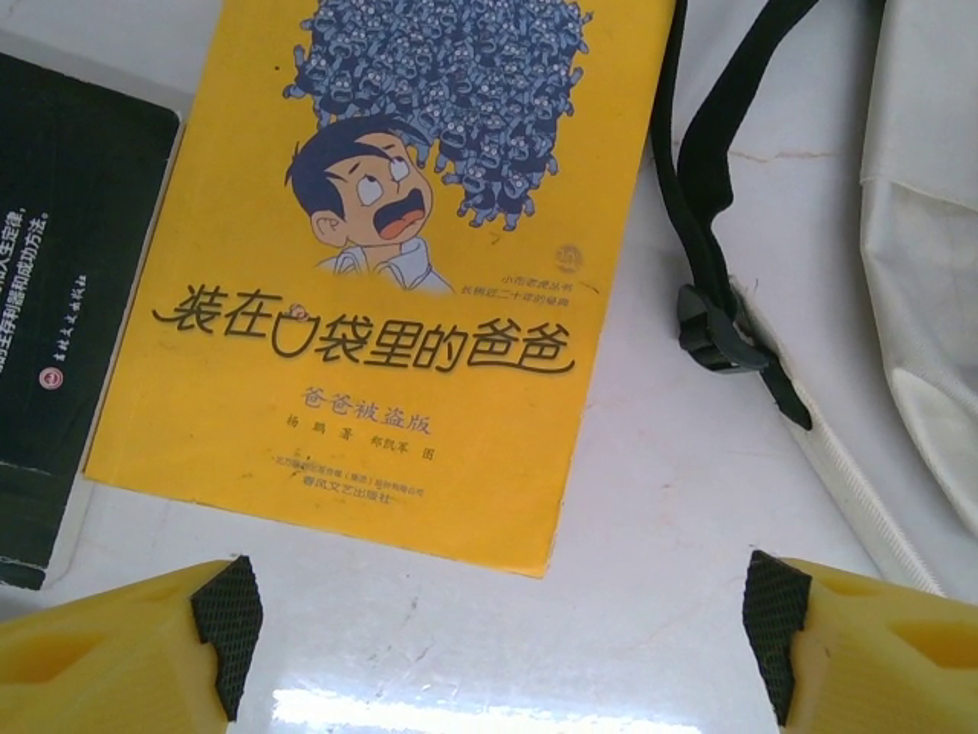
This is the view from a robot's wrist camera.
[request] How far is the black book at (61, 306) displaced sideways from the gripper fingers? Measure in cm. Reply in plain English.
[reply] Something like 12.7 cm to the left.
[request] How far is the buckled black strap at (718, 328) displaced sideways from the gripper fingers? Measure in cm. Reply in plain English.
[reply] Something like 7.1 cm to the right.
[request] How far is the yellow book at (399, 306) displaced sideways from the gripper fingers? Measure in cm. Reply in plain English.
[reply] Something like 3.1 cm to the left.
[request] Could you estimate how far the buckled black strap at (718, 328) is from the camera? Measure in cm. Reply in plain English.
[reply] 19.1 cm or so.
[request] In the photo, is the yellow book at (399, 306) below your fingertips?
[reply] No.
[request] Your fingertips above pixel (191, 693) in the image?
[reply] Yes.
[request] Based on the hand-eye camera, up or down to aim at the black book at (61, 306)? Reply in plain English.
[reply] Up from the camera's view.
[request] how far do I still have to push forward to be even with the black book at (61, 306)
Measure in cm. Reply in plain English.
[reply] 9.4 cm from the fingertips.
